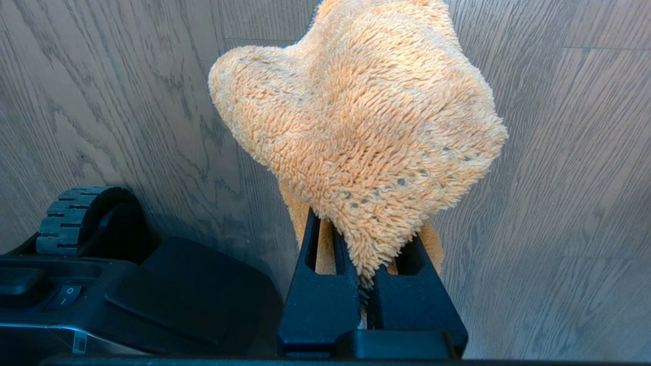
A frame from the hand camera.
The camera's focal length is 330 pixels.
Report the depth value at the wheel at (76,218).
0.371 m
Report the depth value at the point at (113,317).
0.300 m
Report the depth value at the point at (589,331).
0.425 m
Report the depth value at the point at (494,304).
0.425 m
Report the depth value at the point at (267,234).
0.459 m
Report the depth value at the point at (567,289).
0.398 m
